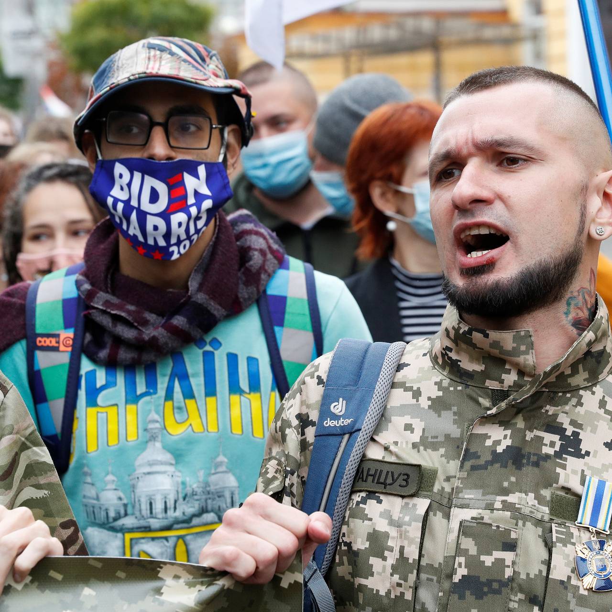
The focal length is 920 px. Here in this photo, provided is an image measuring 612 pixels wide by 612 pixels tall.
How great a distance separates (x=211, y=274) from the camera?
3.14 metres

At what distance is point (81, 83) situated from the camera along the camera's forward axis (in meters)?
38.2

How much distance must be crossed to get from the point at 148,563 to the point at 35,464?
1.41ft

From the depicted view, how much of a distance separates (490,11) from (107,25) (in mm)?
15532

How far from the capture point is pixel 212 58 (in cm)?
332

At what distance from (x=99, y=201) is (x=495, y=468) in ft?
5.65

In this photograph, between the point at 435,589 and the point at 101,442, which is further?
the point at 101,442

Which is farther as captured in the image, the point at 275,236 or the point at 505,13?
the point at 505,13

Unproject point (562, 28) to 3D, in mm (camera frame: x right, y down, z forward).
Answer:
(5085, -5502, 18203)

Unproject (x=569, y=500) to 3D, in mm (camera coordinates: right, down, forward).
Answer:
(591, 437, 2061)

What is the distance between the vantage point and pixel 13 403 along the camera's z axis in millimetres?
2324

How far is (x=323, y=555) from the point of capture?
7.18 ft

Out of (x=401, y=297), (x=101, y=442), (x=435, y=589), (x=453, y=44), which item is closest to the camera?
(x=435, y=589)

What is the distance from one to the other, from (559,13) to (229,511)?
61.6 feet

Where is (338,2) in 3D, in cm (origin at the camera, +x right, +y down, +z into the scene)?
(13, -119, 361)

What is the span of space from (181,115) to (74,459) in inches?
47.9

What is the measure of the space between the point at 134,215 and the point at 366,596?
156 cm

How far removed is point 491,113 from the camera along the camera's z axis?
2.31 metres

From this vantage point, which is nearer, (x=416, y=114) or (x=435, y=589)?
(x=435, y=589)

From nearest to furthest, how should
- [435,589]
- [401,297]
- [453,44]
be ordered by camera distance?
[435,589] → [401,297] → [453,44]

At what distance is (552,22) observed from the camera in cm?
1886

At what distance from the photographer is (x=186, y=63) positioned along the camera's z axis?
3143mm

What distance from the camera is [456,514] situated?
2129 mm
